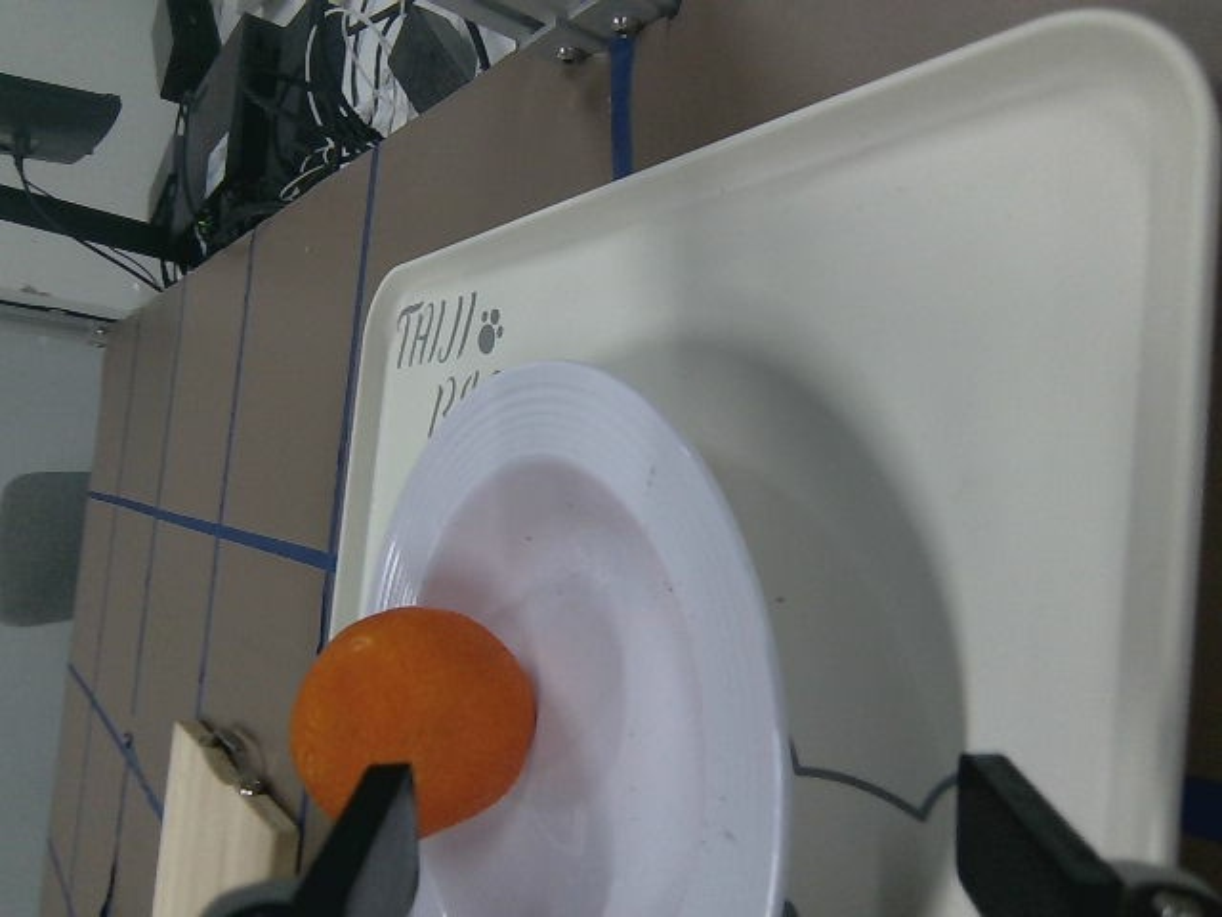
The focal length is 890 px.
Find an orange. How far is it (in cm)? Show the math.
Pixel: (417, 686)
Opposite edges: (297, 696), (530, 742)
Span in pixels = √((530 − 297)² + (742 − 696)²) = 237 px
Physical span ≈ 7.5 cm
Distance = focal length × physical span / span in pixels = 890 × 7.5 / 237 = 28.2 cm
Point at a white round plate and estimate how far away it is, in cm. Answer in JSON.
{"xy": [562, 520], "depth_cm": 29.6}
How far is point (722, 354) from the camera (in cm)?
26.3
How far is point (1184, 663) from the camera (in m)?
0.16
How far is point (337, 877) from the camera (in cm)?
11.2
